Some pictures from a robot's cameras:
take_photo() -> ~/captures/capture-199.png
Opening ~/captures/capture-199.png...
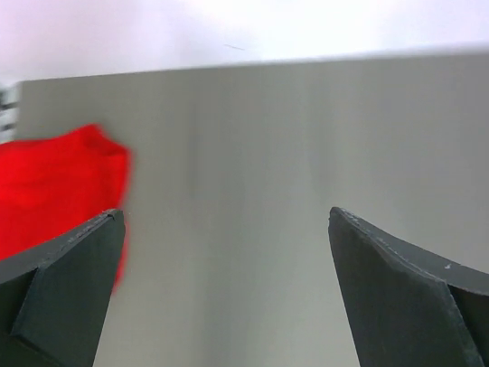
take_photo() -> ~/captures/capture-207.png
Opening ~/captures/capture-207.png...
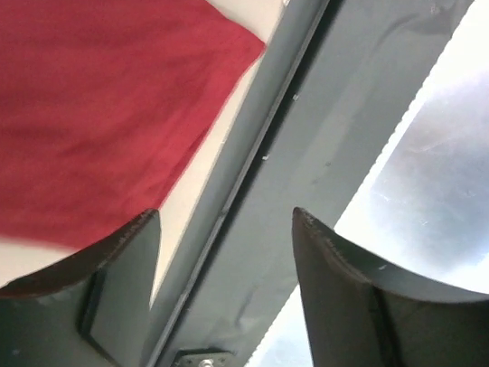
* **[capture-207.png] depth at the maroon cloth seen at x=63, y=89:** 20.0 cm.
